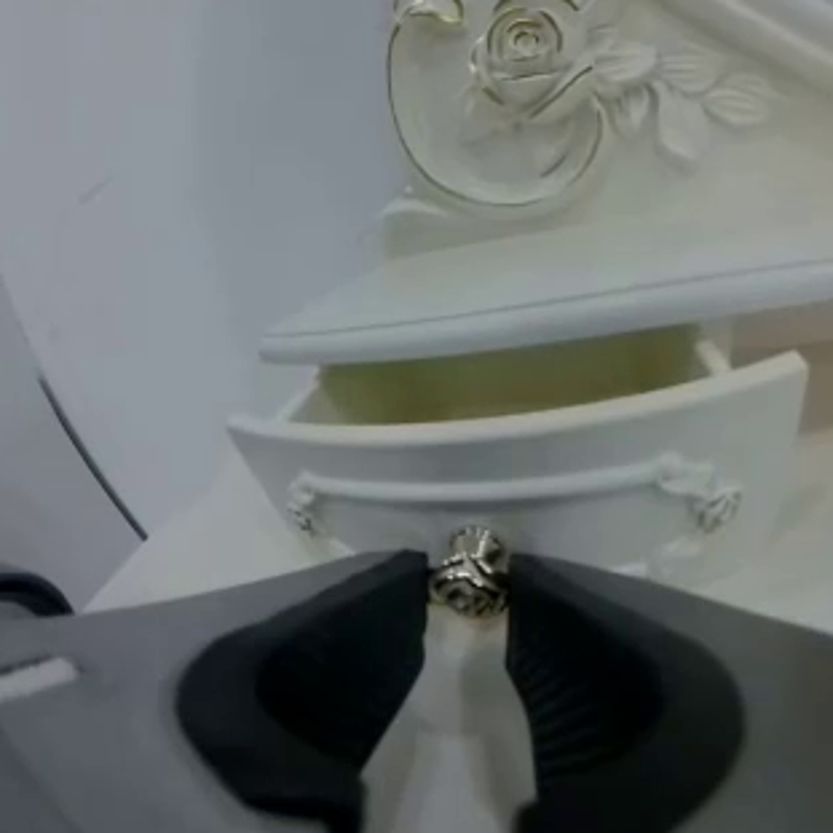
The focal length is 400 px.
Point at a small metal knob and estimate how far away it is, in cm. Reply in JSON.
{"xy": [472, 579], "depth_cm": 10.1}
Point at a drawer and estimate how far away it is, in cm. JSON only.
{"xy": [625, 451], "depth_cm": 10.0}
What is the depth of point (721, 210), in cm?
19.8
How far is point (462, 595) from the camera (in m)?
0.101
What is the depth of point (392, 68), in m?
0.197
